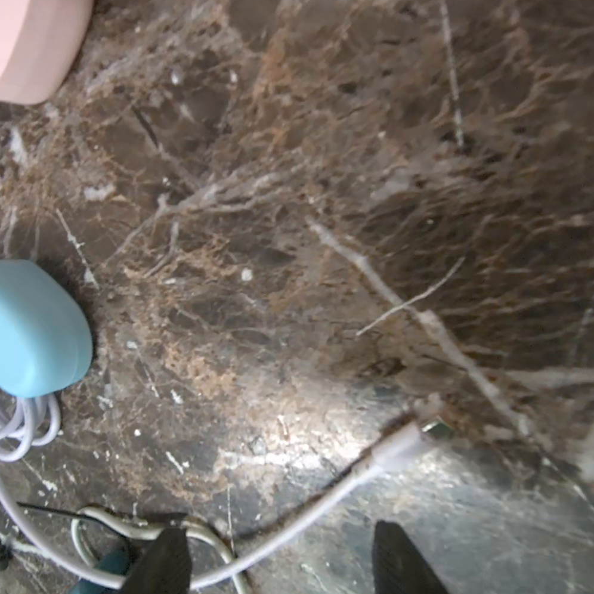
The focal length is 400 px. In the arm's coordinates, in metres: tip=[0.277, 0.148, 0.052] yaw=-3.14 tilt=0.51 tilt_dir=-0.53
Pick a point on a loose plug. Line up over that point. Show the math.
Loose plug: at (410, 444)
Where the gripper would land: (338, 456)
Offset right in the image: about 0.023 m
Offset up in the image: about 0.014 m
Image right, in the arm's axes = (cos(yaw), sin(yaw)) = (cos(-3.14), sin(-3.14)) = (-1.000, -0.002)
Image up, in the arm's axes = (-sin(yaw), cos(yaw)) = (0.002, -1.000)
Move = offset right * image right + offset up * image up = 0.023 * (-1.000, -0.002) + 0.014 * (0.002, -1.000) = (-0.023, -0.014) m
New position = tip + move = (0.277, 0.148) + (-0.023, -0.014) = (0.254, 0.134) m
Distance to move = sqrt((-0.023)^2 + (-0.014)^2) = 0.027 m
Lined up before the move (within 0.02 m)? 0.027 >= 0.02, so no
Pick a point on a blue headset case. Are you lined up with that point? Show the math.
Blue headset case: at (18, 329)
Where the gripper would land: (338, 456)
Offset right in the image: about -0.114 m
Offset up in the image: about 0.035 m
Image right, in the arm's axes = (cos(yaw), sin(yaw)) = (cos(-3.14), sin(-3.14)) = (-1.000, -0.002)
Image up, in the arm's axes = (-sin(yaw), cos(yaw)) = (0.002, -1.000)
Move = offset right * image right + offset up * image up = -0.114 * (-1.000, -0.002) + 0.035 * (0.002, -1.000) = (0.114, -0.035) m
New position = tip + move = (0.277, 0.148) + (0.114, -0.035) = (0.391, 0.113) m
Distance to move = sqrt(0.114^2 + (-0.035)^2) = 0.119 m
Lined up (within 0.02 m)? 0.119 >= 0.02, so no
